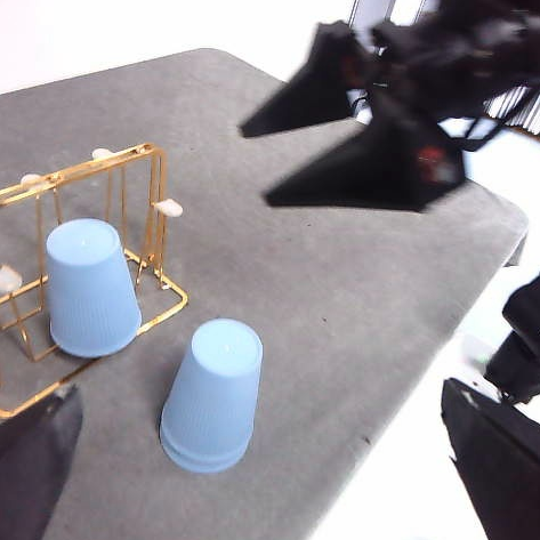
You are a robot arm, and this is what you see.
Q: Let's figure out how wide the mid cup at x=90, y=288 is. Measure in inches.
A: 3
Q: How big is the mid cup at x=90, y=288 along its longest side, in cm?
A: 13
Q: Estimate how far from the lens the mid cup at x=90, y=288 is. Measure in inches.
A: 17
